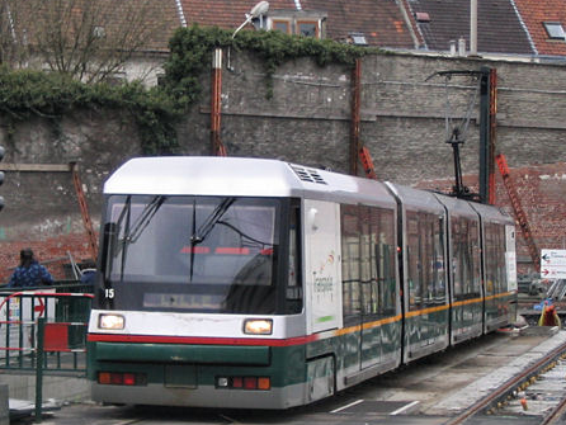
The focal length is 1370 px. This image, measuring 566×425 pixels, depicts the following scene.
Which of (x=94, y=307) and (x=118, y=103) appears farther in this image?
(x=118, y=103)

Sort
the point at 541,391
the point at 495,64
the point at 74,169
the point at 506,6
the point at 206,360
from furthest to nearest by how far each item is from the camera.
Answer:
the point at 506,6 → the point at 495,64 → the point at 74,169 → the point at 541,391 → the point at 206,360

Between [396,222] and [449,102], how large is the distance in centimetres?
2396

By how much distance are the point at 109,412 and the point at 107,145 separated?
20.2 meters

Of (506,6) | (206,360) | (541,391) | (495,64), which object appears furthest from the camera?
(506,6)

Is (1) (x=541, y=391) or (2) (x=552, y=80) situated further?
(2) (x=552, y=80)

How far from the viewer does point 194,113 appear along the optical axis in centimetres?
3907

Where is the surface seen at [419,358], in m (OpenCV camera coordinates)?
(2.27, 2.43, 22.93)

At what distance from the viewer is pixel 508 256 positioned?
104 feet

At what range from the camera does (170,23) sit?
48.8m

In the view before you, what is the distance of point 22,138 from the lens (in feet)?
115

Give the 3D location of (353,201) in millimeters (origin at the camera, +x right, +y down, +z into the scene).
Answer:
(926, -150, 18107)

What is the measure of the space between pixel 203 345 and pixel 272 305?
0.88 m

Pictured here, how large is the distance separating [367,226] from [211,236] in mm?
3884

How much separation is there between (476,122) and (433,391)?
2625 centimetres

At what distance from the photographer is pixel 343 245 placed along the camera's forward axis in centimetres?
1740

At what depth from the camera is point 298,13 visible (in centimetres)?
5286

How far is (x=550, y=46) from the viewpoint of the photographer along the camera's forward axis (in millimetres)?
60836

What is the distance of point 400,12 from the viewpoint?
197ft

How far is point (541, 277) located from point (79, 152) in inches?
624

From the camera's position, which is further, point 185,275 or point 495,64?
point 495,64

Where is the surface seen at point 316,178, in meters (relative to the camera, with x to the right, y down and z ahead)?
(0.41, -0.42, 16.91)

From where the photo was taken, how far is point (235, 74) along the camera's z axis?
3988 centimetres
